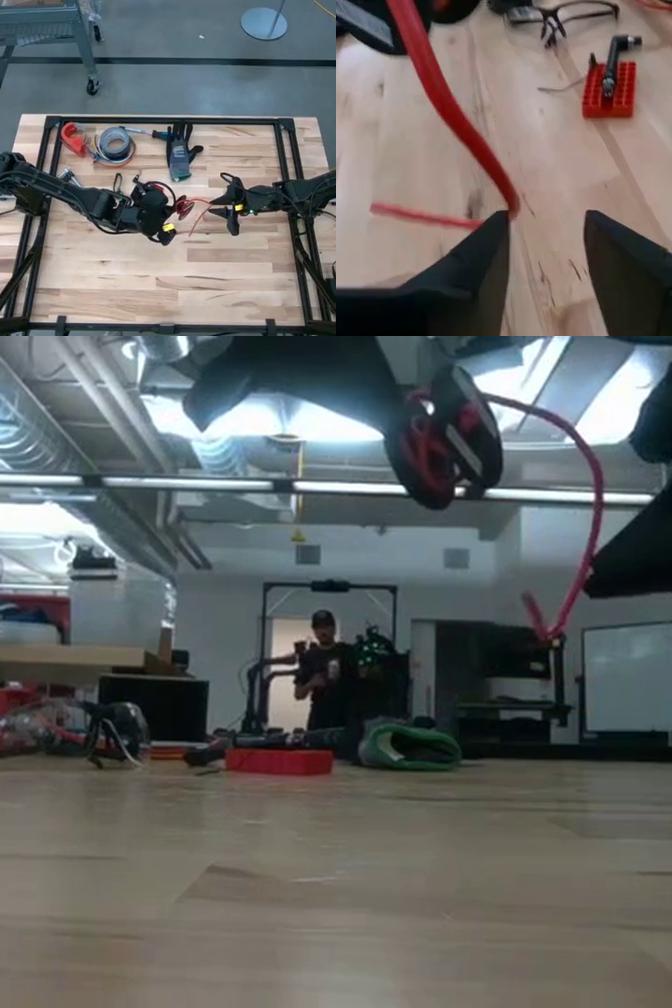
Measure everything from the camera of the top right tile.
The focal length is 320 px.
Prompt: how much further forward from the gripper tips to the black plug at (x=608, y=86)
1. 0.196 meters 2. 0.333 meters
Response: 1

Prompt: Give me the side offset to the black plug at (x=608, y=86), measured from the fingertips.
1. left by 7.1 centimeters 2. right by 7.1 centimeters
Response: 2

